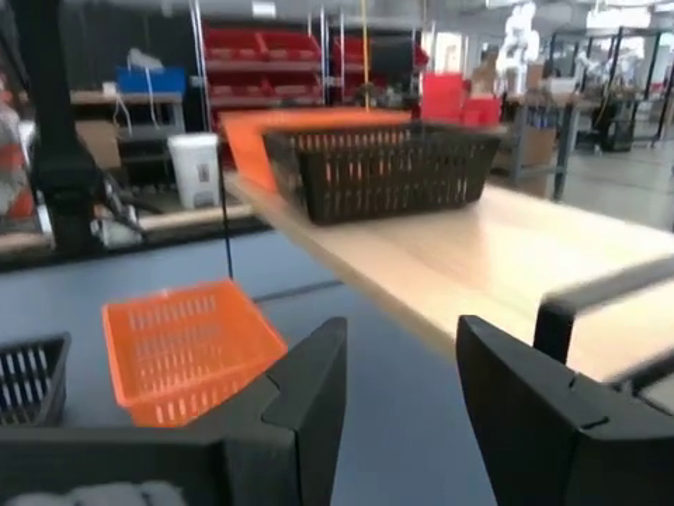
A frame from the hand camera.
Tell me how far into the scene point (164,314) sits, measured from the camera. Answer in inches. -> approximately 16.1 in
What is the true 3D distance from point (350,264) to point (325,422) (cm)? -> approximately 16.2 cm
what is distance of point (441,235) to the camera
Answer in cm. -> approximately 27.4 cm
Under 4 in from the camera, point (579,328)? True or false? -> false
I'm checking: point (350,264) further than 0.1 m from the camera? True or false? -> true
